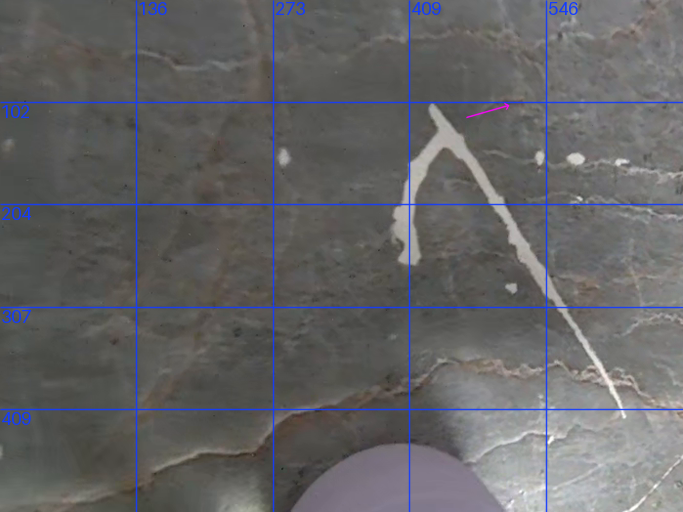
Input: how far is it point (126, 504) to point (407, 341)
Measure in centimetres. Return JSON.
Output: {"estimate_cm": 4.9}
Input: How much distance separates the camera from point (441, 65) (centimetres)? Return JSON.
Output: {"estimate_cm": 11.0}
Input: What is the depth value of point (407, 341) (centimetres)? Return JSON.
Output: {"estimate_cm": 11.6}
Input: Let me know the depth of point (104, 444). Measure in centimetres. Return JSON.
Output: {"estimate_cm": 11.3}
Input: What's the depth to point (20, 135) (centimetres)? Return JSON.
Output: {"estimate_cm": 10.5}
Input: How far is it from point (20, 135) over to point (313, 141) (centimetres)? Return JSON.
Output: {"estimate_cm": 3.8}
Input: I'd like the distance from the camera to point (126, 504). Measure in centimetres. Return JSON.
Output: {"estimate_cm": 11.4}
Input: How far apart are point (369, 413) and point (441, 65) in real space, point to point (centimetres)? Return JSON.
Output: {"estimate_cm": 5.7}
